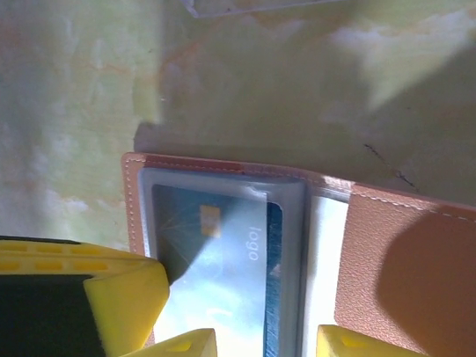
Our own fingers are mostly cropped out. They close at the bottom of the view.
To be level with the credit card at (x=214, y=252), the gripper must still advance 3.3 centimeters.
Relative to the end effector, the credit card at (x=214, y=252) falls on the left.
